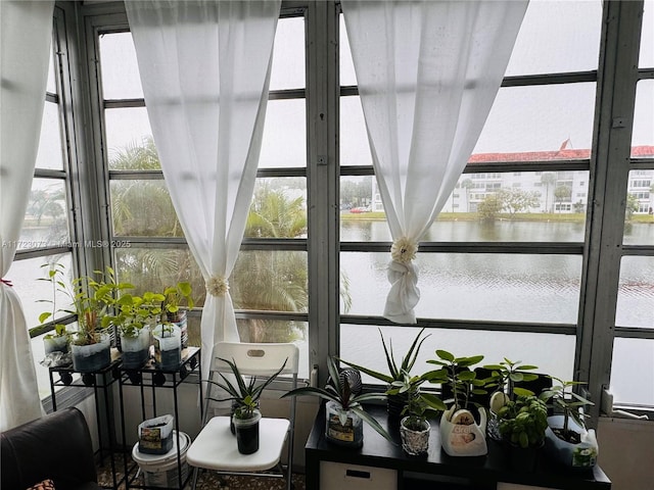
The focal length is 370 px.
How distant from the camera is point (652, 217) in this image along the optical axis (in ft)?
5.96

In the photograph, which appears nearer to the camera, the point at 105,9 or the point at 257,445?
the point at 257,445

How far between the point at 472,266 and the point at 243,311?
1.32 m

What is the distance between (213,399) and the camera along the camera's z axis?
1.89 m

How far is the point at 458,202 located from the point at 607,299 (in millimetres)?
864

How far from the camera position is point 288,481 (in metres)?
1.77

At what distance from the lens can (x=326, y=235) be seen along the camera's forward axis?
2.05m

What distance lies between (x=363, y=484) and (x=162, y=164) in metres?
1.85

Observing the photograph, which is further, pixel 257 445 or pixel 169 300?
pixel 169 300

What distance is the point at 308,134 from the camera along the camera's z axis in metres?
2.03

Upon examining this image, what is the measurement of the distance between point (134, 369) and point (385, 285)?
54.3 inches

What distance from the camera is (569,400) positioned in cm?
182

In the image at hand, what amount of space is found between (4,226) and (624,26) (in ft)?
9.76

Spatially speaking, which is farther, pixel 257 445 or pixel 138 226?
pixel 138 226

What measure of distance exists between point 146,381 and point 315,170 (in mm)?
1660

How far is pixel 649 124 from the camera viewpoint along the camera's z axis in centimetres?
177

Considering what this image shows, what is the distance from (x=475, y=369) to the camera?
1.80 meters

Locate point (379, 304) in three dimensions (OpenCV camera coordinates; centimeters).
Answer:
(30, 34, 210)

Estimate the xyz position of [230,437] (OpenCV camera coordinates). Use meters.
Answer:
(-0.47, 0.93, 1.81)

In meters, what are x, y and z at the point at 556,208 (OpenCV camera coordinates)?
(1.16, -0.18, 1.88)

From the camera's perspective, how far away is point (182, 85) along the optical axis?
1.94 metres
